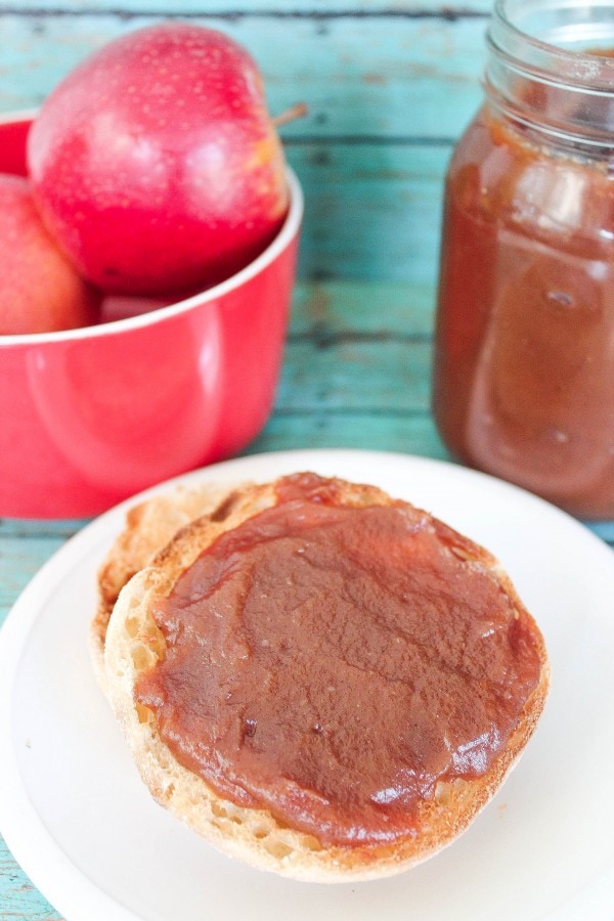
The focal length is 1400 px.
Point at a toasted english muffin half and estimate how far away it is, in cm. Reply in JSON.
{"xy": [264, 819], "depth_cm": 29.3}
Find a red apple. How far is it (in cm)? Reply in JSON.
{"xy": [161, 162], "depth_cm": 36.0}
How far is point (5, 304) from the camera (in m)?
0.368
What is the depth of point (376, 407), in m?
0.442
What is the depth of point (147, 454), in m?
0.383
